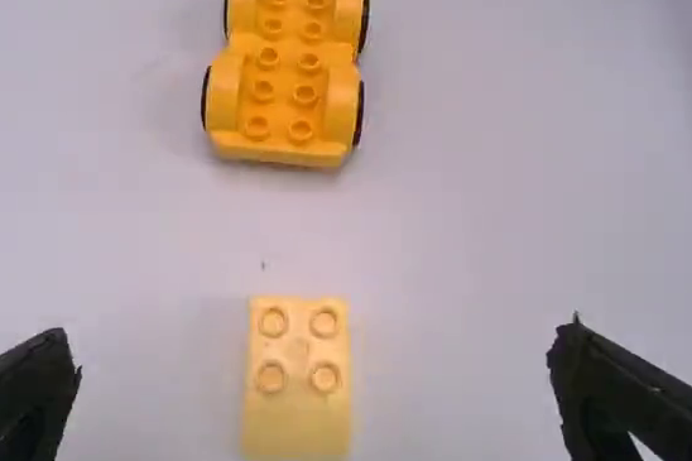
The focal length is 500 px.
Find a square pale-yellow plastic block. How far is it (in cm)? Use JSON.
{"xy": [296, 421], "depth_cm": 13.9}
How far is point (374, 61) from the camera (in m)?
0.225
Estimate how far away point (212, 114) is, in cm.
17.7
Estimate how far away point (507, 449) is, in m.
0.158
